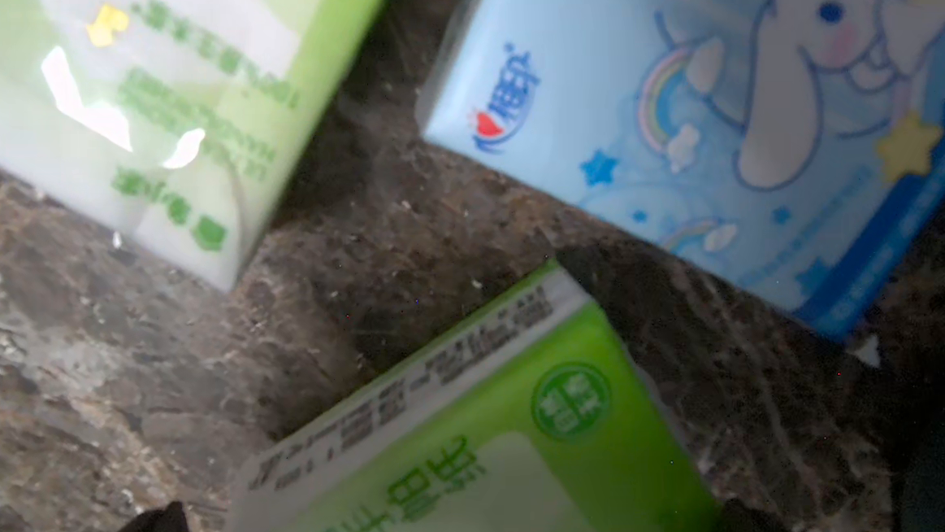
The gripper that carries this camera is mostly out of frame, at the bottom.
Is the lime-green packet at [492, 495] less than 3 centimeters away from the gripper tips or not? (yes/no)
yes
